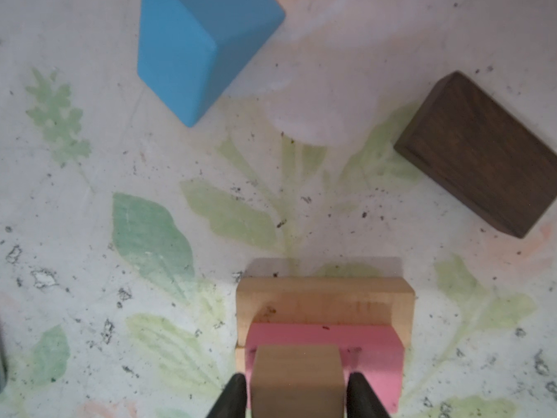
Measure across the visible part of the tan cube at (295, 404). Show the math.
Real span ≈ 2.8 cm
Edge pixels: (251, 404), (344, 404)
Span in pixels = 344 - 251 = 93 px
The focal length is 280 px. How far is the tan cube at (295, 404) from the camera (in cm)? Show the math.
Depth = focal length × real span / span in pixels = 280 × 2.8 / 93 = 8.4 cm
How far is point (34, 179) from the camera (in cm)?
12.0
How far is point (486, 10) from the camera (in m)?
0.10
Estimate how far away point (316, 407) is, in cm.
8.3
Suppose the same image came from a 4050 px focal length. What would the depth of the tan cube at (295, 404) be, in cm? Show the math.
Depth = focal length × real span / span in pixels = 4050 × 2.8 / 93 = 121.9 cm
